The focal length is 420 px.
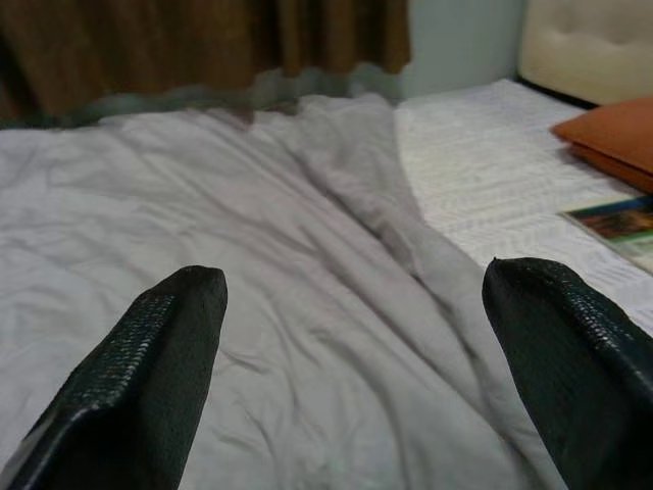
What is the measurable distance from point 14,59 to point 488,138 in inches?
40.57

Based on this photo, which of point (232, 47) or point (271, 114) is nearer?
point (232, 47)

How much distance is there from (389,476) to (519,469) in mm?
116

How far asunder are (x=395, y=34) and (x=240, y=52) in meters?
0.368

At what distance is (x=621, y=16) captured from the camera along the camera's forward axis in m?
0.865

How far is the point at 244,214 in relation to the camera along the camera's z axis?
0.677m

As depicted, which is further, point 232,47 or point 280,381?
point 232,47

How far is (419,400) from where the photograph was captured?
0.375 metres

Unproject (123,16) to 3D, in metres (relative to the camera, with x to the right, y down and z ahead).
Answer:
(-0.441, -0.487, 0.873)

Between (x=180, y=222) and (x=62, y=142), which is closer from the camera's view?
(x=180, y=222)

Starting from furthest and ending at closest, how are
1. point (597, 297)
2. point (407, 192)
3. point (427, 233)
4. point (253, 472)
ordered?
point (407, 192) > point (427, 233) > point (253, 472) > point (597, 297)

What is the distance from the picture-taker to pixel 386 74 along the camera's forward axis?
1099mm

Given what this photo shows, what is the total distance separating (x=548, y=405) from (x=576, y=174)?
0.811m

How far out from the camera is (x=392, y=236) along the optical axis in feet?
1.746

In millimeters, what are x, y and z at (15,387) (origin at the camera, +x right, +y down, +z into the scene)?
(-323, 146, 420)

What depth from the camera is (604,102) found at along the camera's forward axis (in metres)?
0.939

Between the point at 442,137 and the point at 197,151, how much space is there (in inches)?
21.31

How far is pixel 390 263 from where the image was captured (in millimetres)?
503

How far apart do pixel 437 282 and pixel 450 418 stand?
14.2 cm

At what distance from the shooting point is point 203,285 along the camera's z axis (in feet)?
0.288

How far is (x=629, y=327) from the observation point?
0.065 meters

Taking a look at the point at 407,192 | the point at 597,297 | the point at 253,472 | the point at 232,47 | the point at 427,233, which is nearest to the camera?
the point at 597,297

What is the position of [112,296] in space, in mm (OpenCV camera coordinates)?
(-280, 67, 528)
